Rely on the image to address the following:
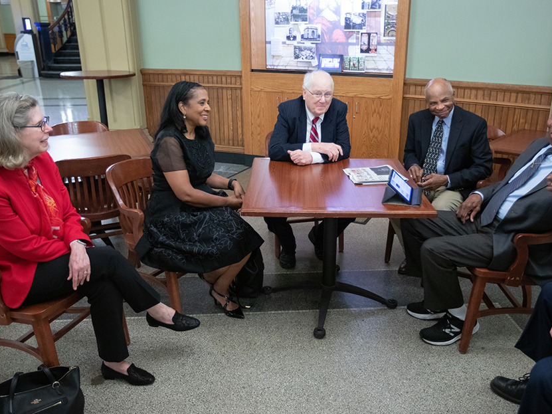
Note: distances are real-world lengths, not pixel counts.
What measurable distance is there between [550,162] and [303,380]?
1694mm

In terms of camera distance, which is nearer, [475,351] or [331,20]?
[475,351]

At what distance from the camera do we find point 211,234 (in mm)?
2542

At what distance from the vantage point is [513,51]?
4.45m

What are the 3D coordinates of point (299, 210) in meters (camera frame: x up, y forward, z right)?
(-0.02, 2.20, 0.11)

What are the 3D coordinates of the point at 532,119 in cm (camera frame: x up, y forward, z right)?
(88, 454, 258)

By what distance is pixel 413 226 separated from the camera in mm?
2747

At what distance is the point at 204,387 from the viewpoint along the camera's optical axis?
2235mm

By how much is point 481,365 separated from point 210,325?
1.49 metres

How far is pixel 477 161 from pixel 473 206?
1.60ft

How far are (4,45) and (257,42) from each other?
1913cm

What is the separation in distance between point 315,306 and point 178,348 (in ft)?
2.87

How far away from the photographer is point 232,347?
2516mm

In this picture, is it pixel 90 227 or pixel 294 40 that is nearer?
pixel 90 227

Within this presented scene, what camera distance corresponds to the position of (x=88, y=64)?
5.87 metres

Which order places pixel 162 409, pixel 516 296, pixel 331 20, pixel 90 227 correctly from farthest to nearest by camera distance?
pixel 331 20
pixel 516 296
pixel 90 227
pixel 162 409

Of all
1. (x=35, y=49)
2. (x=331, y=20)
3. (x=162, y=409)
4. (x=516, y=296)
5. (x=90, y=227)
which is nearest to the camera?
(x=162, y=409)

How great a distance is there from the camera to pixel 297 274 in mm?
3297

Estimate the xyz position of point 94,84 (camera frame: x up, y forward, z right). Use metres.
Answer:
(1.57, 6.01, -2.32)

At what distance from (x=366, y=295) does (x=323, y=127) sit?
3.86 ft

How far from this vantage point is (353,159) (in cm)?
319

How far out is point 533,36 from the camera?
4335 millimetres

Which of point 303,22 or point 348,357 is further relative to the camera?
point 303,22
